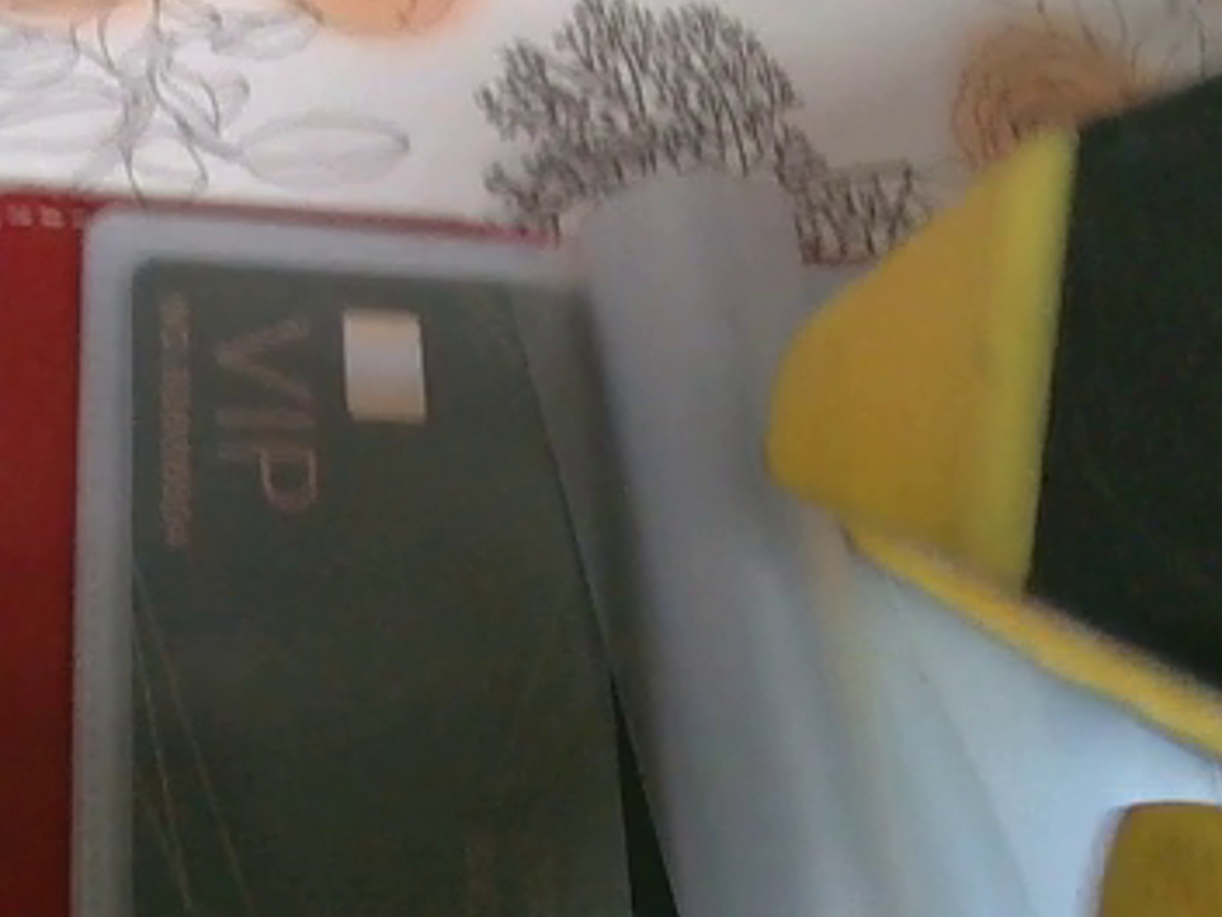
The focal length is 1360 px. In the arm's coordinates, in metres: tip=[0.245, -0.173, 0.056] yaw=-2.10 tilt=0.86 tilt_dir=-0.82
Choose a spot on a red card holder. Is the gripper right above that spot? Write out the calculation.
Red card holder: at (12, 689)
Where the gripper would land: (327, 877)
Gap right in the image ~ -0.029 m
Gap up in the image ~ 0.016 m
Image right, in the arm's axes = (cos(yaw), sin(yaw)) = (cos(-2.10), sin(-2.10)) = (-0.505, -0.863)
Image up, in the arm's axes = (-sin(yaw), cos(yaw)) = (0.863, -0.505)
Move = gap right * image right + gap up * image up = -0.029 * (-0.505, -0.863) + 0.016 * (0.863, -0.505) = (0.028, 0.017) m
Target = tip + move = (0.245, -0.173) + (0.028, 0.017) = (0.273, -0.156) m
Distance to move = sqrt(0.028**2 + 0.017**2) = 0.033 m
Lined up (within 0.02 m)? 0.033 >= 0.02, so no
